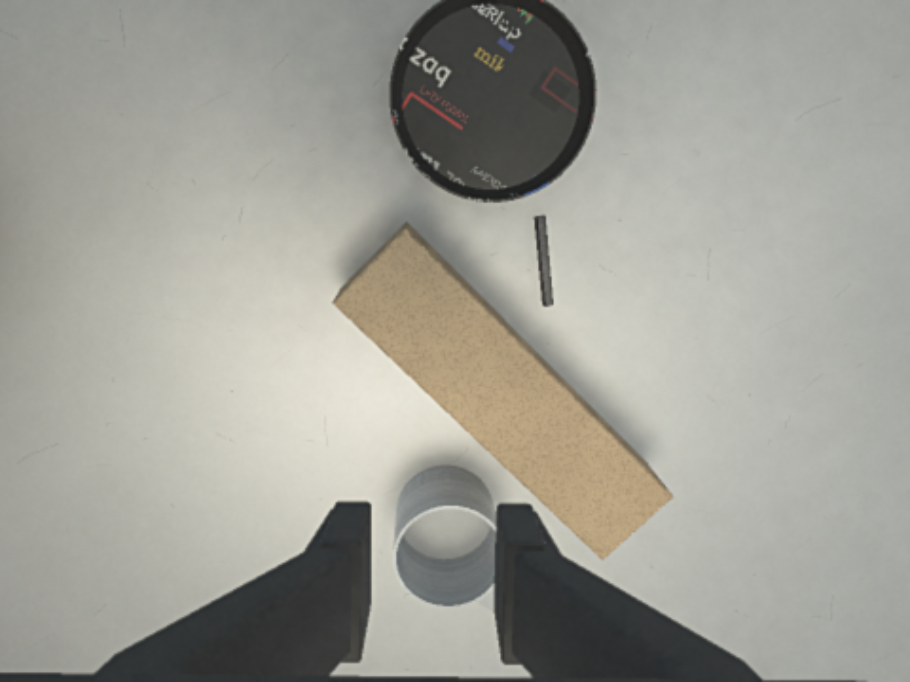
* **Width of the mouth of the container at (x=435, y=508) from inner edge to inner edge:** 4.1 centimeters
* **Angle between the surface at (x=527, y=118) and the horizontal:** 0°
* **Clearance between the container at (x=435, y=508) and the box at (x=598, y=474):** 1.8 centimeters
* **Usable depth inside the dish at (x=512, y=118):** 0.9 centimeters
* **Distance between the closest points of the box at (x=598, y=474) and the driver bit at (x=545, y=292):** 1.5 centimeters
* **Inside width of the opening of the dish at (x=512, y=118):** 7.6 centimeters
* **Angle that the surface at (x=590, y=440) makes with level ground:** 0°
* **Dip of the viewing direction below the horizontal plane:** 77°
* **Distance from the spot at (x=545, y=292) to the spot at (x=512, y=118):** 7.0 centimeters
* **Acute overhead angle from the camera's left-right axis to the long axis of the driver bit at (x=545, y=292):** 83°
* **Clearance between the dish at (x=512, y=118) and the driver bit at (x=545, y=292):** 1.2 centimeters
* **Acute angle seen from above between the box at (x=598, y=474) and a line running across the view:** 45°
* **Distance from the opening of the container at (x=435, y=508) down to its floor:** 3.7 centimeters
